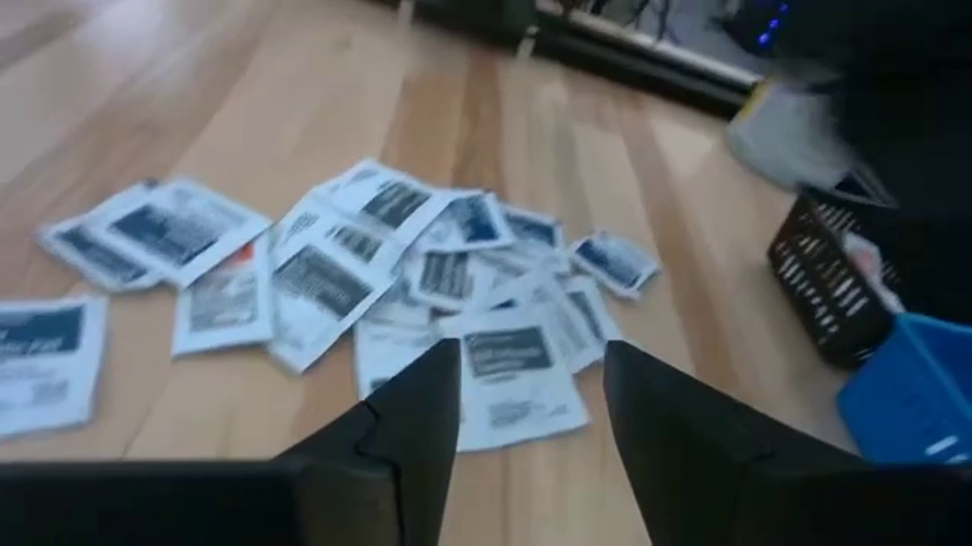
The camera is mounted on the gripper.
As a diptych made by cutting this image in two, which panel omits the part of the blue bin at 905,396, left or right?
left
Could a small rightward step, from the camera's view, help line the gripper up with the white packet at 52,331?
no
